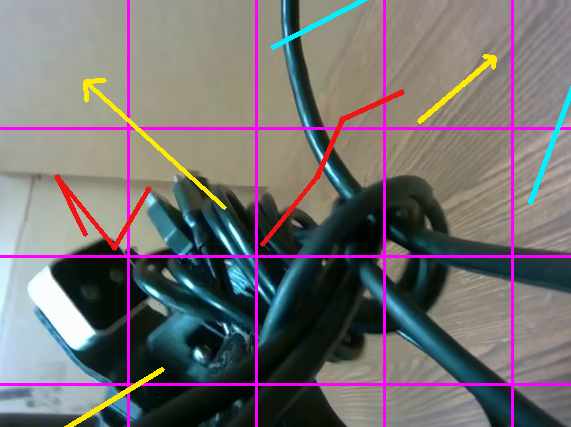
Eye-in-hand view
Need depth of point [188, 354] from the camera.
About 16cm from the camera.

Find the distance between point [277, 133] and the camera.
Close to 93cm.

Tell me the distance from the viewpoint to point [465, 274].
The depth is 43cm.

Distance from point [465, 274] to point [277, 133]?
Looks like 60cm.

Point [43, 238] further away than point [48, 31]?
Yep.

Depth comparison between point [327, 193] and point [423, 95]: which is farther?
Point [327, 193] is further.

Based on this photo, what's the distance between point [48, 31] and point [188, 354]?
Looks like 67cm.

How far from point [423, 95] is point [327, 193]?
About 30cm apart.

